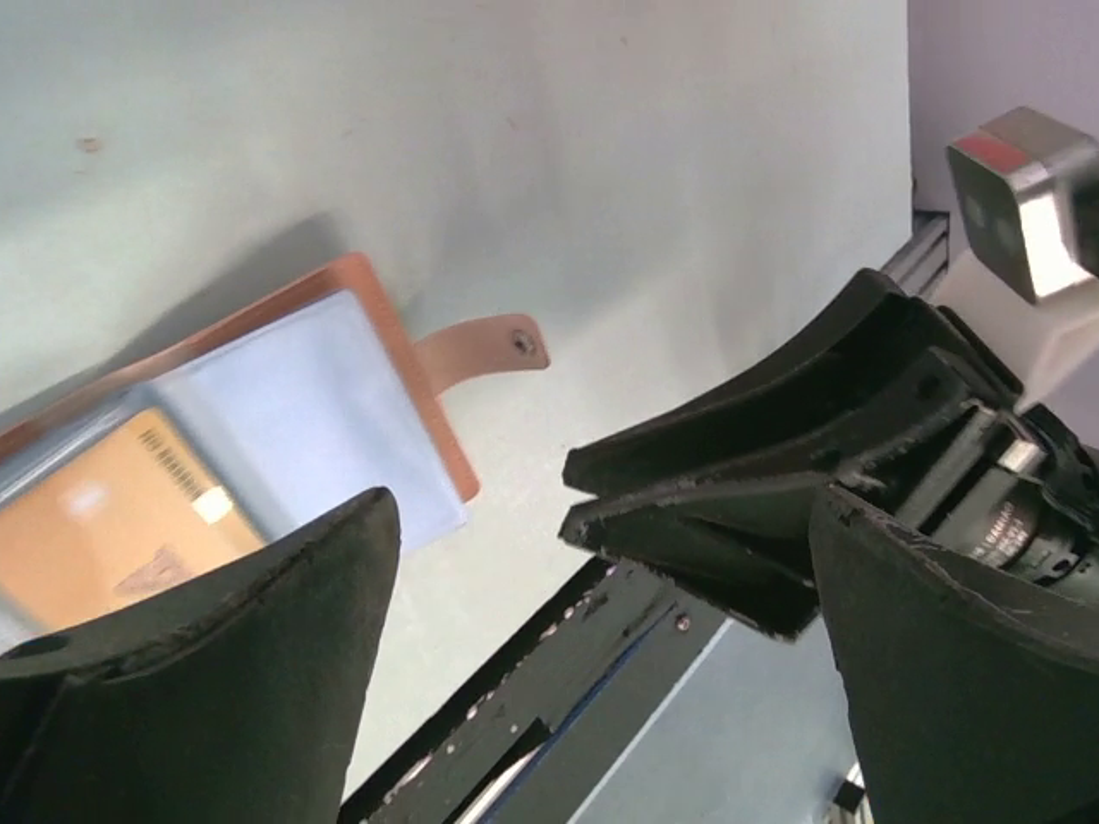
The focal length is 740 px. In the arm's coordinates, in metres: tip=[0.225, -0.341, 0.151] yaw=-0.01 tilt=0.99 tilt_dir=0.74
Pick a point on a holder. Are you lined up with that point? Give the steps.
Holder: pixel (308, 395)
Where the gripper would land if lowered straight down: (303, 400)
Gap right in the image ≈ 0.002 m
Gap up in the image ≈ 0.001 m
Image right, in the arm's axes = (cos(yaw), sin(yaw)) = (cos(-0.01), sin(-0.01)) = (1.000, -0.010)
Image up, in the arm's axes = (-sin(yaw), cos(yaw)) = (0.010, 1.000)
Move = gap right · image right + gap up · image up = 0.002 · (1.000, -0.010) + 0.001 · (0.010, 1.000) = (0.002, 0.001) m
New position = tip + move = (0.225, -0.341) + (0.002, 0.001) = (0.227, -0.340) m
Distance to move = √(0.002² + 0.001²) = 0.002 m
Lined up (within 0.02 m)? 0.002 < 0.02, so yes
